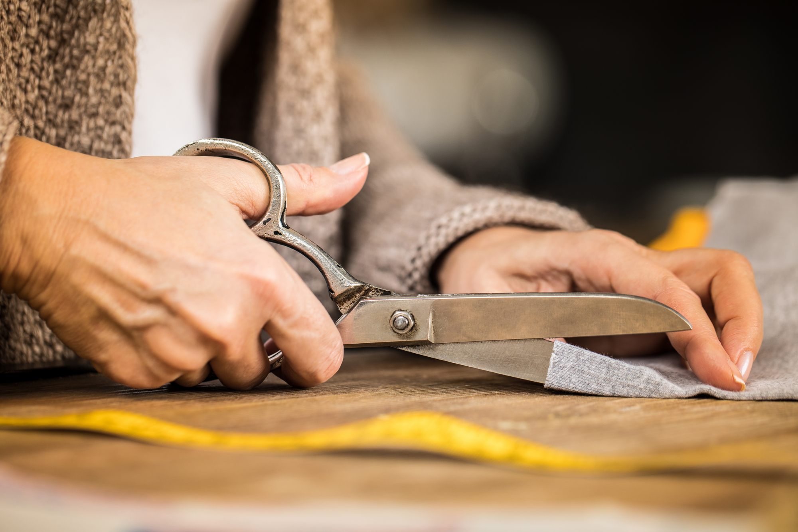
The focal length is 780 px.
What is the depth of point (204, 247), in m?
0.29
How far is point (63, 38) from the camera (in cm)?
38.5
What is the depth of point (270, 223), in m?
0.34
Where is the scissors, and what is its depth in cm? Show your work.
Pixel: (450, 314)
Edge pixels: (174, 154), (685, 330)
Size in the image = √((685 - 174)² + (330 - 154)²) = 540 px
Actual size ≈ 23.3 cm
Depth = focal length · actual size / size in the image = 780 · 23.3 / 540 = 33.7 cm
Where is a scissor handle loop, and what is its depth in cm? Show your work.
Pixel: (278, 224)
Edge pixels: (211, 138), (356, 301)
Size in the image = √((356 - 211)² + (301 - 138)²) = 218 px
Actual size ≈ 9.6 cm
Depth = focal length · actual size / size in the image = 780 · 9.6 / 218 = 34.3 cm
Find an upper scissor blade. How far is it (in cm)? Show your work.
Pixel: (505, 319)
Edge pixels: (340, 321), (680, 314)
Size in the image = √((680 - 340)² + (321 - 314)²) = 340 px
Actual size ≈ 14.5 cm
Depth = focal length · actual size / size in the image = 780 · 14.5 / 340 = 33.3 cm
